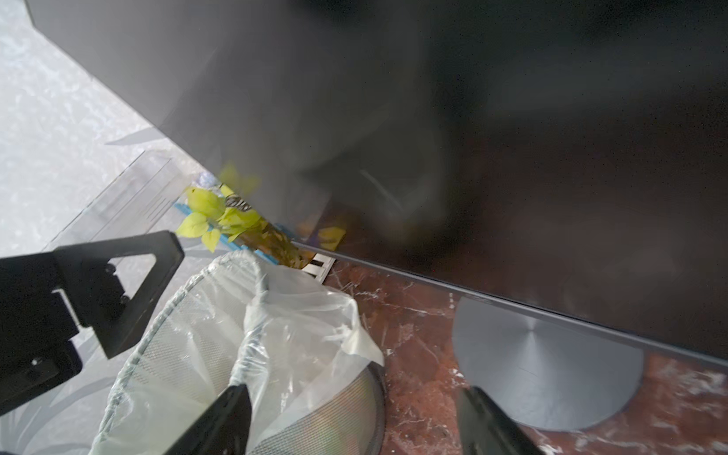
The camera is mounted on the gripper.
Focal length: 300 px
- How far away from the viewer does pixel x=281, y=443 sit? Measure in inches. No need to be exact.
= 10
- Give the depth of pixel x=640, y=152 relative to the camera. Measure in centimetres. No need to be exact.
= 10
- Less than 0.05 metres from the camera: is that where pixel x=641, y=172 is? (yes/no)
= No
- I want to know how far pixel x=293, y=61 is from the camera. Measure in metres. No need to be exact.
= 0.14
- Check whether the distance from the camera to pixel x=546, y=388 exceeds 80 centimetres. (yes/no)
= No
